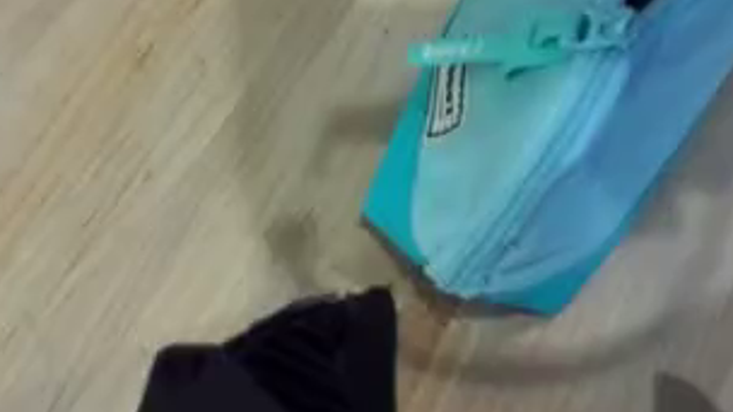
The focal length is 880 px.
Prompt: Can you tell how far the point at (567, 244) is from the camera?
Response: 26.2 centimetres

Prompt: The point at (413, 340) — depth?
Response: 28.8 centimetres

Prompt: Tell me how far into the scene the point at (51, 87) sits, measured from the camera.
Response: 32.3 centimetres

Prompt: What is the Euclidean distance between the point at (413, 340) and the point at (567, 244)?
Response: 6.1 centimetres

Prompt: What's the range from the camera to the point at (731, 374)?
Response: 28.8 centimetres

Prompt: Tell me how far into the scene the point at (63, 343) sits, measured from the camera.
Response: 28.3 centimetres

